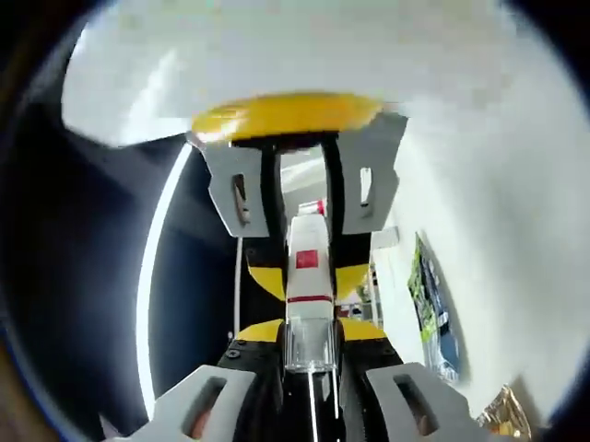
Measured from the camera, the closer of the spot at (462, 236) and the spot at (172, 361) is the spot at (462, 236).
Straight-line distance, the spot at (451, 215) to the spot at (224, 338): 288 centimetres.
The distance between the lens and the spot at (463, 316) is 9 centimetres.
Looking at the spot at (264, 198) and the spot at (205, 289), the one further back is the spot at (205, 289).
Along the camera's viewing axis, the spot at (224, 338) is 226 centimetres out.
The spot at (451, 215) lies at roughly 10 centimetres from the camera.
